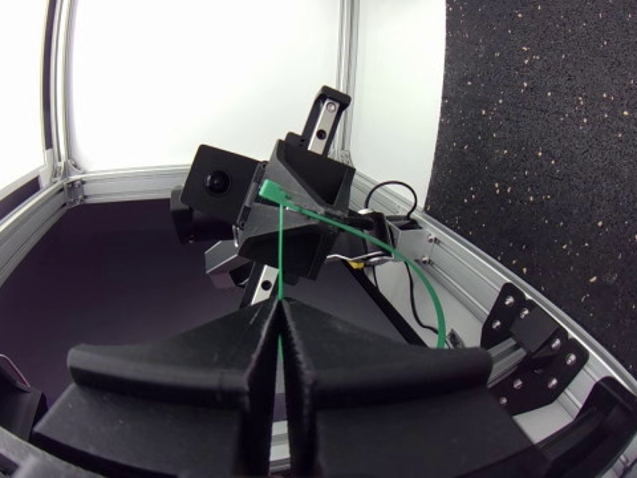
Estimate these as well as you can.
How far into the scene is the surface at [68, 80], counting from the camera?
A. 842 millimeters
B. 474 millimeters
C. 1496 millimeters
B. 474 millimeters
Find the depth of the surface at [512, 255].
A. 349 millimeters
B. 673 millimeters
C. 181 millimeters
A. 349 millimeters
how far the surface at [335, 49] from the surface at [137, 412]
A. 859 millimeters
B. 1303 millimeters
A. 859 millimeters
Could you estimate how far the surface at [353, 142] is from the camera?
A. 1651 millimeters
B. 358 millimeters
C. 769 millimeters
C. 769 millimeters
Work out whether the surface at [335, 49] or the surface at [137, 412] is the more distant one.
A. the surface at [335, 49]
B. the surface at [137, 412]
A. the surface at [335, 49]
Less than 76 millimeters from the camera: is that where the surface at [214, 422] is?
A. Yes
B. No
A. Yes
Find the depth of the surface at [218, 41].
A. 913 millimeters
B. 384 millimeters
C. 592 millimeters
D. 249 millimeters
C. 592 millimeters
